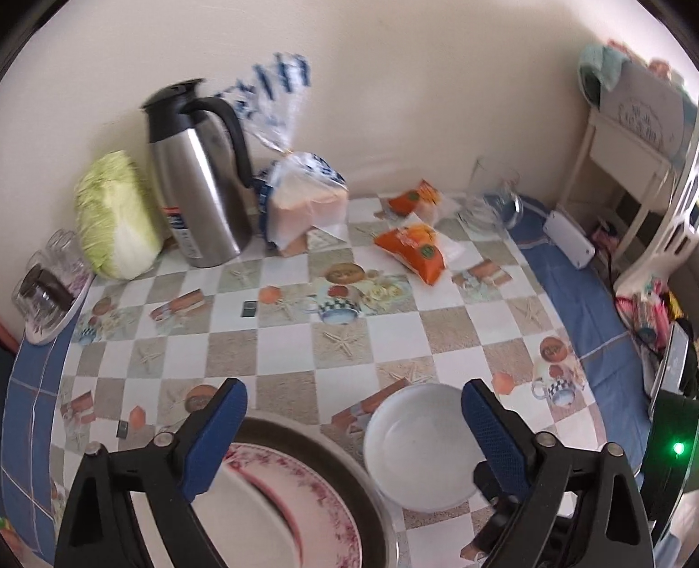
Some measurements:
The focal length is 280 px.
measured depth of the bread bag at (303,196): 335 mm
camera range to the floral plate at (316,514): 169 mm
the checked tablecloth at (398,327) or the metal tray at (353,463) farther away: the checked tablecloth
point (295,337) depth value: 321 mm
